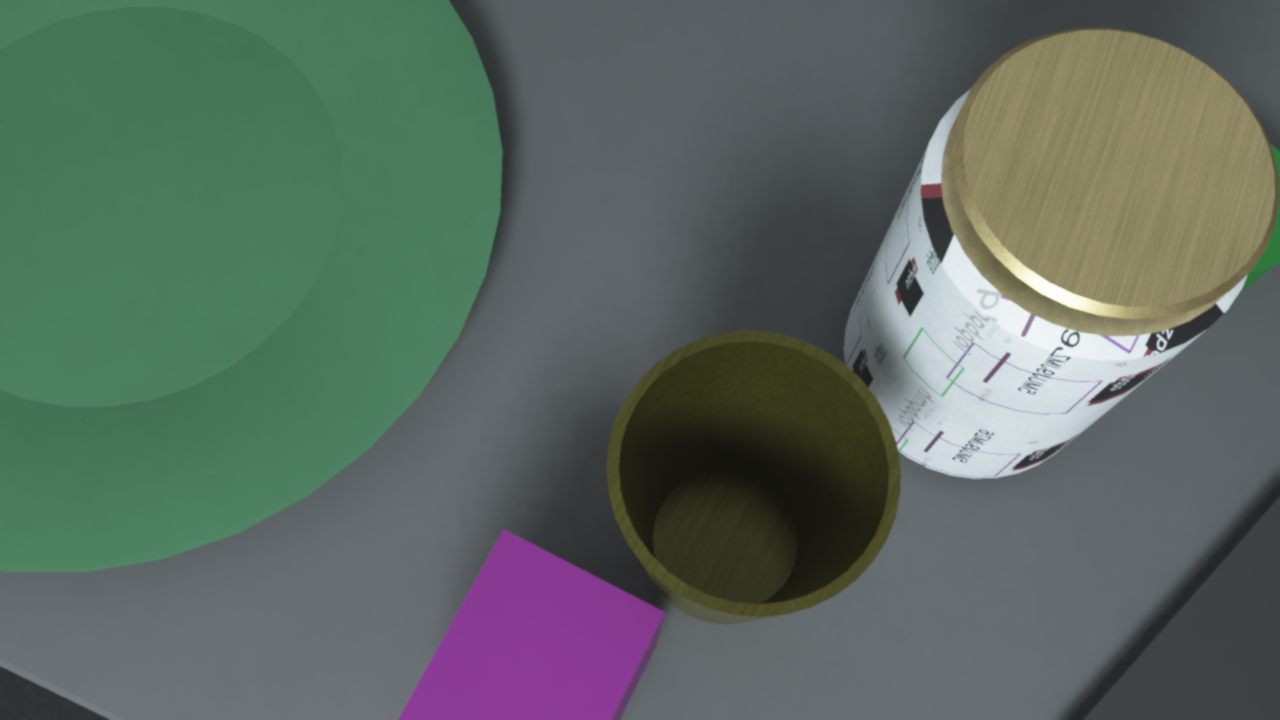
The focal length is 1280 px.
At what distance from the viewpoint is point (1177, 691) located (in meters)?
0.379

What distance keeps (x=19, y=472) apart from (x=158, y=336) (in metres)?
0.059

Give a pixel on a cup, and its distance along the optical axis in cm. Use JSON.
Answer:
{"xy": [752, 476], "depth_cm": 40.2}

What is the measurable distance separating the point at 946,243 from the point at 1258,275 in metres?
0.174

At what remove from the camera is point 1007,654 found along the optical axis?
1.278 ft

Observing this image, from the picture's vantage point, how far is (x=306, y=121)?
44.2 centimetres

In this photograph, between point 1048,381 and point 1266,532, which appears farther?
point 1266,532

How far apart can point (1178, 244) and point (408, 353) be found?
22.7 centimetres

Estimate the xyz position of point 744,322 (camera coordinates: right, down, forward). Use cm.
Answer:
(3.5, -1.2, 42.4)

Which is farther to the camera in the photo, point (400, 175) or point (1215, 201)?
point (400, 175)

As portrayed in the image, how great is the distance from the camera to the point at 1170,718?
376 mm

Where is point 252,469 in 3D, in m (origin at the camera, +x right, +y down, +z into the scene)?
(-0.118, 0.033, 0.391)

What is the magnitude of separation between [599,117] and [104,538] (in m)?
0.212

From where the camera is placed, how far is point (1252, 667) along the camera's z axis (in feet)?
1.252

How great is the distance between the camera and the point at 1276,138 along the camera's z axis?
0.451 metres

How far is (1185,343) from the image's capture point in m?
0.300

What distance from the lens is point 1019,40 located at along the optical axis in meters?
0.463

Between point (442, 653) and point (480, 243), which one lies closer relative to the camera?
point (442, 653)
